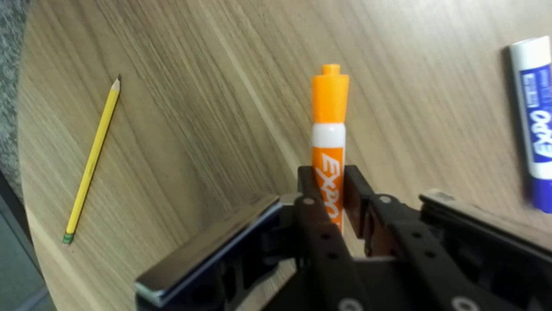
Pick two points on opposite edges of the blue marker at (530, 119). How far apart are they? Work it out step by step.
True size ≈ 11.3 cm
Opposite edges: (530, 39), (530, 196)
Apparent size = 196 - 39 = 157 px
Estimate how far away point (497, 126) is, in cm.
22.5
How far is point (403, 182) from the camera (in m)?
0.25
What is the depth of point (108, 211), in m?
0.30
